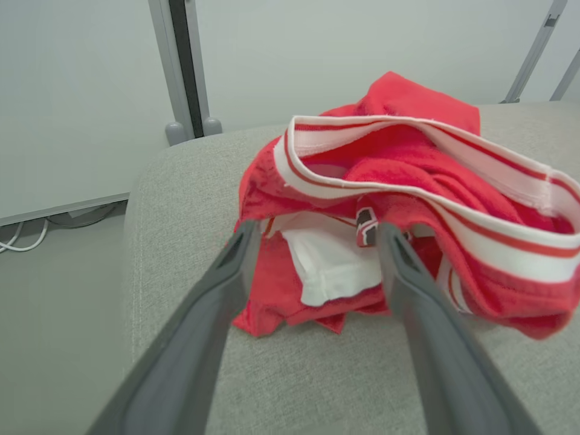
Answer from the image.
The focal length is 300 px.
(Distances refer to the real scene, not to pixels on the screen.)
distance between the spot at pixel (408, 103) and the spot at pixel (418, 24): 0.71 m
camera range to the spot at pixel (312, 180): 0.13 m
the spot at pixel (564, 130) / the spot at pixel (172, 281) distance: 0.66 m
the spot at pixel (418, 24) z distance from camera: 0.70 m
